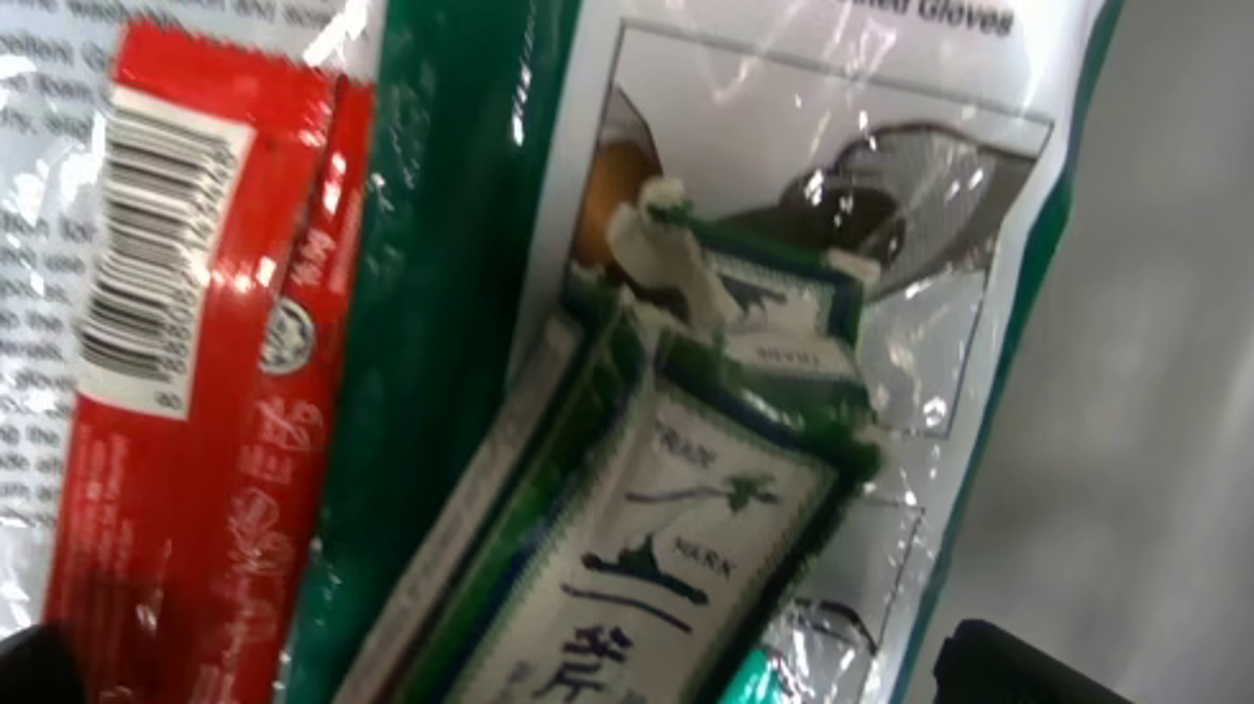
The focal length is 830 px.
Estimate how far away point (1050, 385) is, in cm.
10.8
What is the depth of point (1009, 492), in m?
0.112
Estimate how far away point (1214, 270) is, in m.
0.103
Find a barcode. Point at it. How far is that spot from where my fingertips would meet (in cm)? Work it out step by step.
Where the fingertips would meet: at (504, 670), depth ≈ 9.5 cm
Barcode: at (172, 160), depth ≈ 8.6 cm
Ahead = object depth − fingertip depth = 8.6 − 9.5 = -0.9 cm
Right of the fingertips ≈ -3.4 cm
Down from the fingertips ≈ -5.6 cm
Total distance = √(ahead² + right² + down²) = √((-0.9)² + (-3.4)² + (-5.6)²) = 6.6 cm
